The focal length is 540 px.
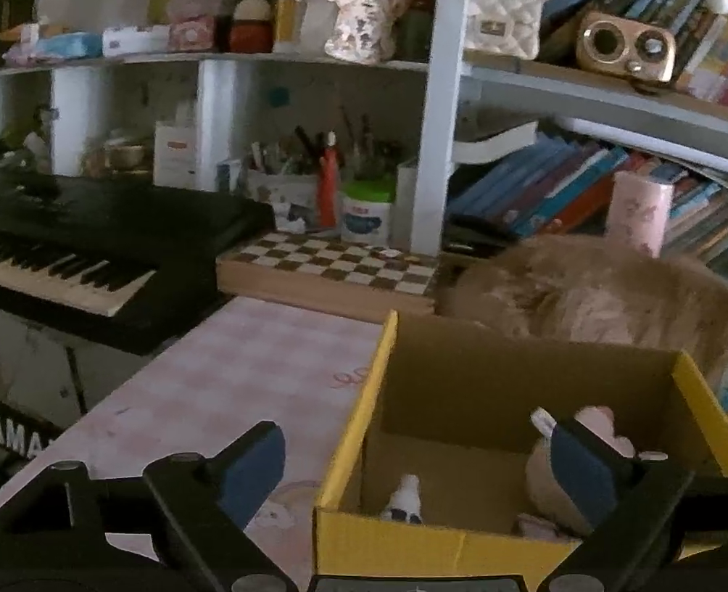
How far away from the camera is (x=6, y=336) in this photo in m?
1.21

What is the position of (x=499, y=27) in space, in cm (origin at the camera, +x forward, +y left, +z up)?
(63.6, -17.2, 35.5)

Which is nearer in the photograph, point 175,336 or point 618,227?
point 175,336

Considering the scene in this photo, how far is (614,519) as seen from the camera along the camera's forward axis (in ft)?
0.23

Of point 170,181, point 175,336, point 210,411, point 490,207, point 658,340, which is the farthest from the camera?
point 170,181

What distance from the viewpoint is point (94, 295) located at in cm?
62.4

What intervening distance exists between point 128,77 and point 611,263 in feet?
3.62

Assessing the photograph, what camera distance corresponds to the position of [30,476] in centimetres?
34.7

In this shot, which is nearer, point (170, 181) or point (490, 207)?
point (490, 207)

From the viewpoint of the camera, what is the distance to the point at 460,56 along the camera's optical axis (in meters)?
0.65

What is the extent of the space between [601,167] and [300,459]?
0.59m

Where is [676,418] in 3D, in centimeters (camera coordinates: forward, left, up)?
(35.2, -23.4, -9.3)

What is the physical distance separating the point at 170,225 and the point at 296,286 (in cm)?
26.0

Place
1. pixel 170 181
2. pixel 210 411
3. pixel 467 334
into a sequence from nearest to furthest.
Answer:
pixel 467 334
pixel 210 411
pixel 170 181

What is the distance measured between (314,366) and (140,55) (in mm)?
697

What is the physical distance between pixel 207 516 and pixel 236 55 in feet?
2.83

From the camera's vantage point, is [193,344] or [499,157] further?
[499,157]

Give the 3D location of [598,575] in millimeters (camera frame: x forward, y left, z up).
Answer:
(58, -29, -36)

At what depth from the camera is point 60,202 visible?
84.6cm

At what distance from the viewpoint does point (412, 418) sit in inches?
17.02

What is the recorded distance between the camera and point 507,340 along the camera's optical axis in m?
0.39

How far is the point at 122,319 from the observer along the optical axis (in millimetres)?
581

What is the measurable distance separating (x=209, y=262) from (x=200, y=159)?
0.977 feet
